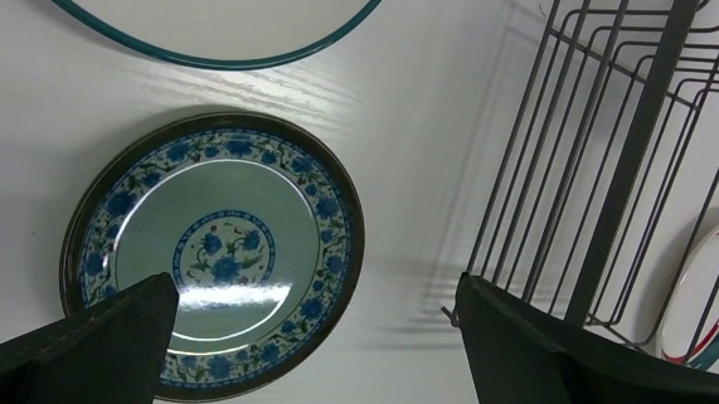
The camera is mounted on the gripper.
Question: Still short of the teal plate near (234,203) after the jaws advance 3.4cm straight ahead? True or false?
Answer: true

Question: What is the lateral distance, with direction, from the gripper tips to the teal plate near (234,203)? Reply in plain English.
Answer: From here, 4cm left.

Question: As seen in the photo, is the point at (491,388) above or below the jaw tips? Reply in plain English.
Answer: In the photo, the point at (491,388) is below the jaw tips.

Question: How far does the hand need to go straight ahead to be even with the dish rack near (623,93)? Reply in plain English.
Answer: 23cm from the fingertips.

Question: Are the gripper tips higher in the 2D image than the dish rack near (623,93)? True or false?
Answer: False.

